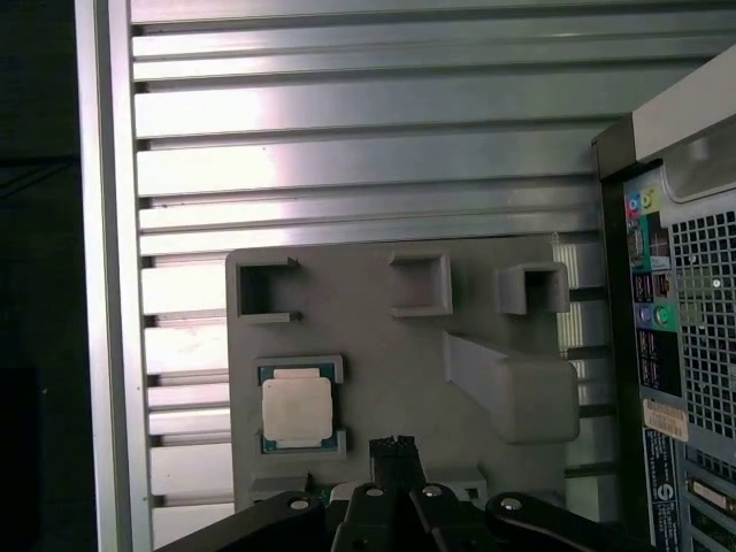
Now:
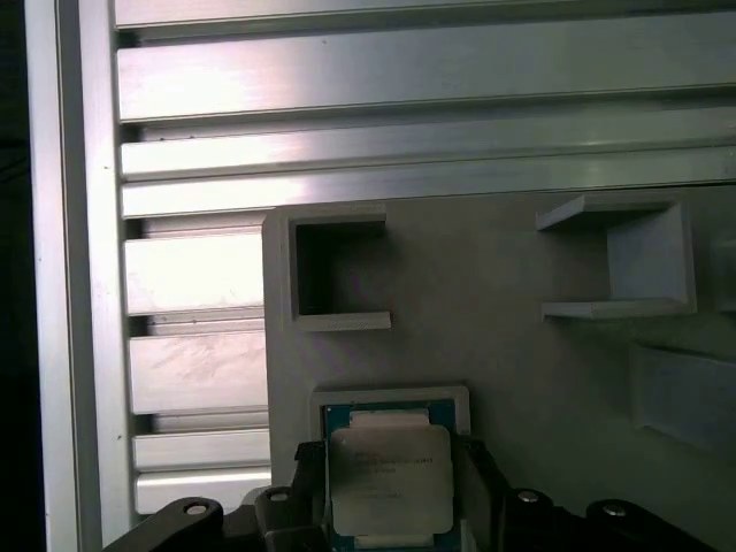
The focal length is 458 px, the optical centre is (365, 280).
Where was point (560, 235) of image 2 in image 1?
[404, 266]
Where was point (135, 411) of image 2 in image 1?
[147, 372]
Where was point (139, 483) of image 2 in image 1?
[150, 416]
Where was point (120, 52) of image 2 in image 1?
[138, 153]
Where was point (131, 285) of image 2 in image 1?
[146, 296]
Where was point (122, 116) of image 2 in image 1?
[140, 193]
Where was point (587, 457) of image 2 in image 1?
[417, 398]
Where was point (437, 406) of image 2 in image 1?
[324, 367]
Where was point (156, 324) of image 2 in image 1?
[160, 320]
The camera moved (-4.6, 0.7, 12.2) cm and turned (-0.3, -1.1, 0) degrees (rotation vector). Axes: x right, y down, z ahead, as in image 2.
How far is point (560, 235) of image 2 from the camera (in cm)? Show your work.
In image 1: (404, 266)
Lens distortion: small
Without the rotation = (404, 266) rotated by (0.3, 1.1, 0) degrees = (413, 264)
Parallax in x = 413 - 560 = -147 px
Pixels from centre = 413 - 365 = 48 px
Depth = (focal length × move right - pixels from centre × move ahead) / parallax = (458 × (-4.6) - 48 × 12.2) / (-147) = (-2106.8 - 585.6) / (-147) = -2692.4 / (-147) = 18.3 cm
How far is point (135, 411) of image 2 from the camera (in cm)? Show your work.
In image 1: (147, 372)
Lens distortion: small
Without the rotation = (147, 372) rotated by (0.3, 1.1, 0) degrees = (158, 369)
Parallax in y = 369 - 411 = -42 px
Pixels from centre = 369 - 280 = 89 px
Depth = (focal length × move down - pixels from centre × move ahead) / parallax = (458 × 0.7 - 89 × 12.2) / (-42) = (320.6 - 1085.8) / (-42) = -765.2 / (-42) = 18.2 cm
